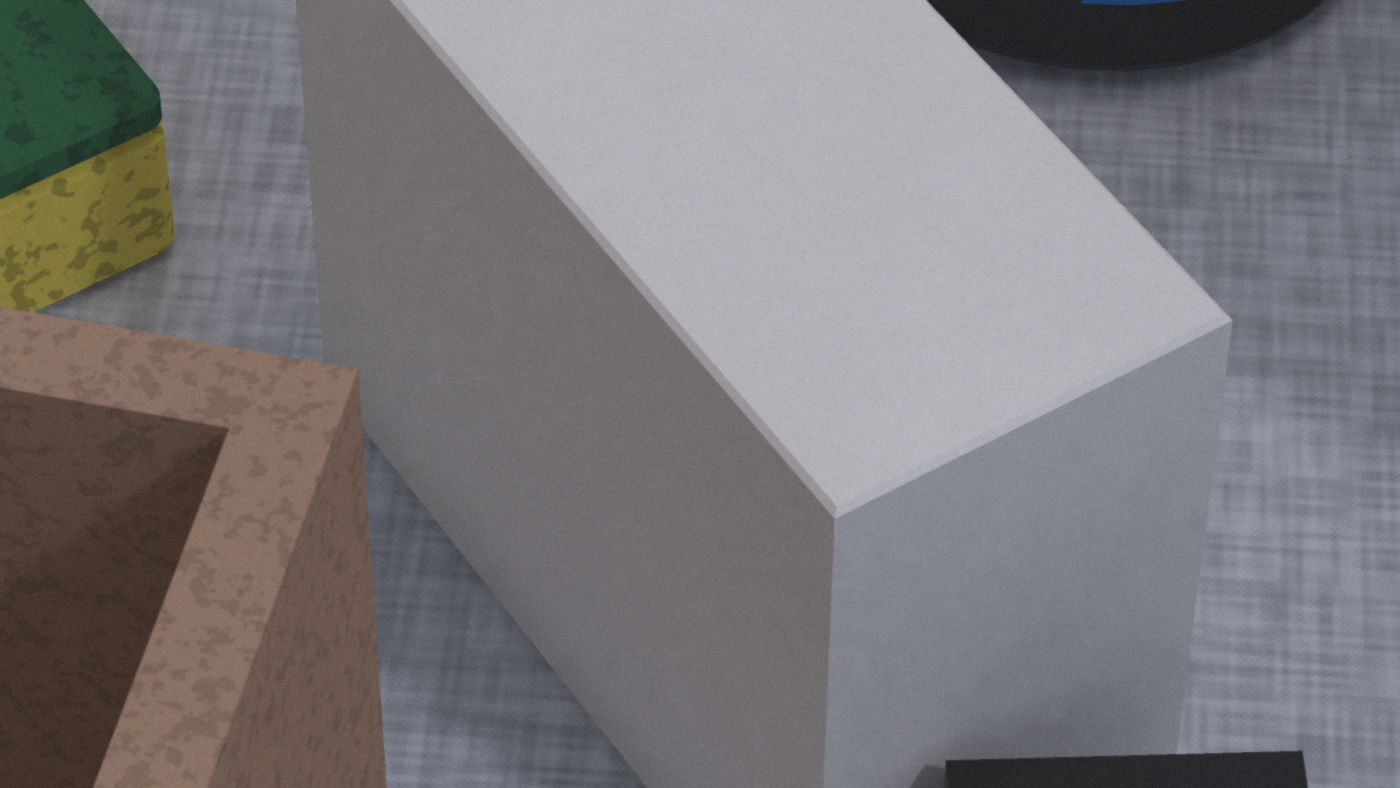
Find the depth of the point at <425, 376>.
Options: 149 millimetres | 311 millimetres | 647 millimetres
647 millimetres
Which of the point at <105, 344> and the point at <833, 661> is the camera farther from?
Options: the point at <105, 344> | the point at <833, 661>
the point at <833, 661>
Can you tell how far the point at <62, 653> is from the camera?
Options: 417 millimetres | 194 millimetres | 91 millimetres | 896 millimetres
417 millimetres
For this image, is the point at <74, 492> less than 160 millimetres away from the camera?
Options: No | Yes
No
Is it more than 400 millimetres from the camera to the point at <709, 427>?
Options: No | Yes
Yes
Checking: how far is the point at <663, 156> from my camera right now?
Options: 290 millimetres | 144 millimetres | 1172 millimetres | 583 millimetres
583 millimetres
Could you tell me how far apart the point at <74, 492> and the point at <105, 344> really are? Report lengths in millimeters.
13 millimetres
